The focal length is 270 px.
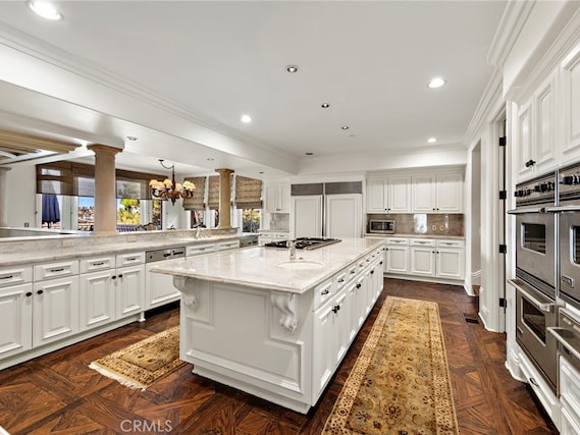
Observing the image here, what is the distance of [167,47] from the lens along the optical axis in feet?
6.87

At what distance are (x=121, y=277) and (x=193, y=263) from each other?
1.52 m

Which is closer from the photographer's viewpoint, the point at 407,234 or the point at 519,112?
the point at 519,112

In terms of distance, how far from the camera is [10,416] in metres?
1.79

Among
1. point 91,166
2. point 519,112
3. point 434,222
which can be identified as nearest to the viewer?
point 519,112

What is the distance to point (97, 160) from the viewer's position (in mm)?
3512

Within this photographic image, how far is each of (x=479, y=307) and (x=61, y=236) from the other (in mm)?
5197

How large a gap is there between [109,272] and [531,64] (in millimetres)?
4046

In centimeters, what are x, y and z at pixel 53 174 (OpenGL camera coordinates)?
(-508, 92, -597)

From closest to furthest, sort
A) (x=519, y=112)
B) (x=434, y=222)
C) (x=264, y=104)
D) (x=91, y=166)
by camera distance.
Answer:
(x=519, y=112)
(x=264, y=104)
(x=434, y=222)
(x=91, y=166)

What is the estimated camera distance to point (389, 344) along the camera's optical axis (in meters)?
2.58

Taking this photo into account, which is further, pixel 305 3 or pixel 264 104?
pixel 264 104

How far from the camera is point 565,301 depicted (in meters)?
1.31

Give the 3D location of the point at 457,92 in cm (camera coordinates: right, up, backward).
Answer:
(176, 131, -270)

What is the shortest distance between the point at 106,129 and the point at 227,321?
2.57 meters

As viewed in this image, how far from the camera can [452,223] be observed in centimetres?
529

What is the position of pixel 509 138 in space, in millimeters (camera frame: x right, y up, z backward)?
(1865, 675, -2169)

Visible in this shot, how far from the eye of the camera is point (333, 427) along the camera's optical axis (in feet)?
5.19

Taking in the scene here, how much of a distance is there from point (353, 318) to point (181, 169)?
672 cm

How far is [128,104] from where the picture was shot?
2.68 m

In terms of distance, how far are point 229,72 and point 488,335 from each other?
148 inches

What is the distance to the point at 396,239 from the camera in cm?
534

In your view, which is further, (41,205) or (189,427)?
(41,205)
